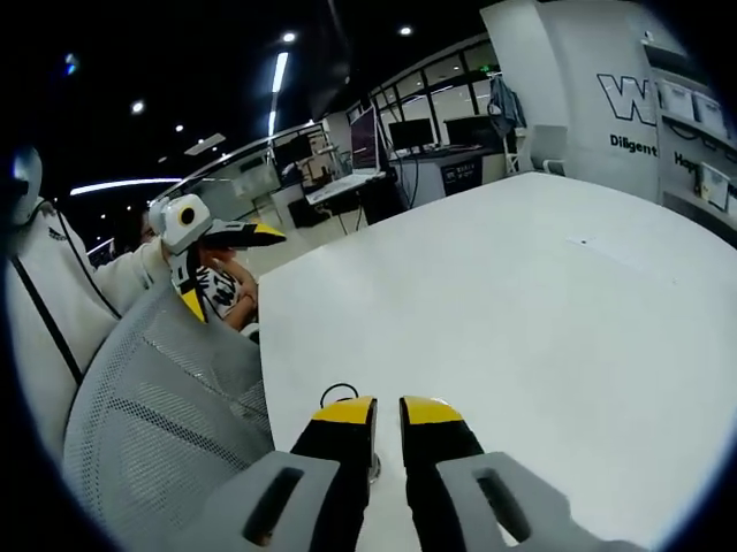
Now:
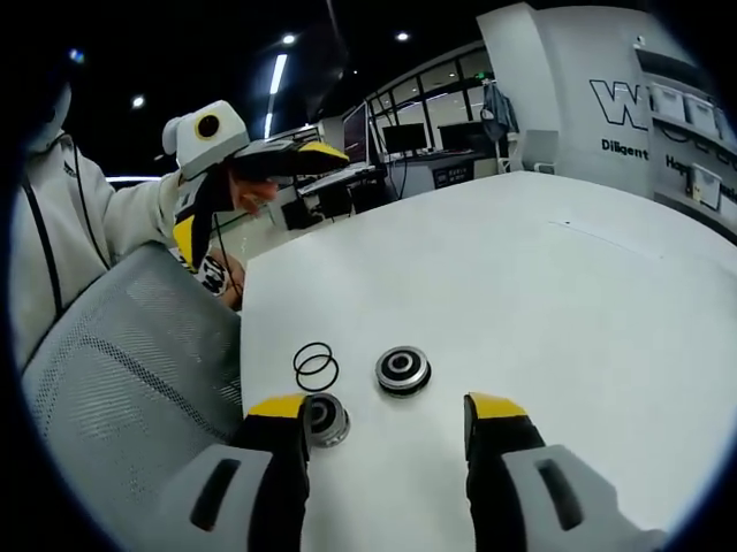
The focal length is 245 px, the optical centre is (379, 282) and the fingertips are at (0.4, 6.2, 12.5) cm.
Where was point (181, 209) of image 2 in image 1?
[180, 282]
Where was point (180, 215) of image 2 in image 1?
[182, 286]
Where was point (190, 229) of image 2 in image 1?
[195, 297]
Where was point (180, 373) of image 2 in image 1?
[209, 417]
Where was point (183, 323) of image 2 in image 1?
[204, 363]
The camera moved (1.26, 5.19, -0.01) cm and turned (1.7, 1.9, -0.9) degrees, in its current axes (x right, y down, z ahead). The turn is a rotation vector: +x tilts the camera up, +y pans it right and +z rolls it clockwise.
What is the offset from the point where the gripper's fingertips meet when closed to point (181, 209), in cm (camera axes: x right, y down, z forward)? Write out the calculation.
In image 1: (180, 282)
Lens distortion: too large to triangulate
Depth: about 14.4 cm
Right of the camera: about -16.2 cm
Down from the camera: about -6.0 cm
From the fingertips = (right, down, depth) - fingertips = (-16.2, -6.0, 14.4) - (0.4, 6.2, 12.5) = (-16.6, -12.2, 1.9) cm
Between the fingers? no
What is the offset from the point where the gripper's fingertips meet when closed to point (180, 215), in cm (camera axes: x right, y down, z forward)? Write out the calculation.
In image 1: (182, 286)
Lens distortion: too large to triangulate
Depth: about 14.0 cm
Right of the camera: about -15.8 cm
Down from the camera: about -5.3 cm
From the fingertips = (right, down, depth) - fingertips = (-15.8, -5.3, 14.0) - (0.4, 6.2, 12.5) = (-16.2, -11.5, 1.5) cm
Between the fingers? no
